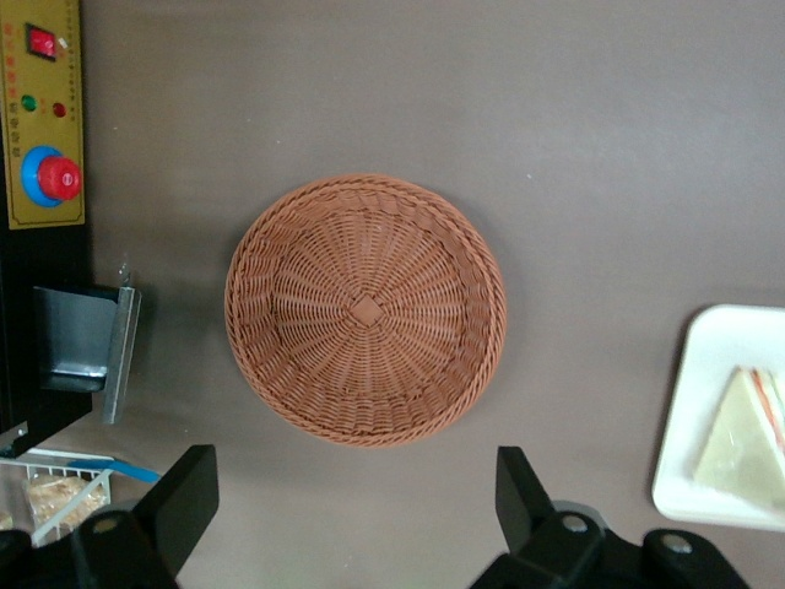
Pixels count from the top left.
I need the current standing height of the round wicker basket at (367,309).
I'd say 5.9 cm.
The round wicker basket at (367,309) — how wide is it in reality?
Around 29.0 cm, I'd say.
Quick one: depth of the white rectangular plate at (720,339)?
51.4 cm or so.
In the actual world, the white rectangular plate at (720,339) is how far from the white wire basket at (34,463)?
My estimate is 84.4 cm.
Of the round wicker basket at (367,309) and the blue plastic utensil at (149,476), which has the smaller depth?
The nearer one is the round wicker basket.
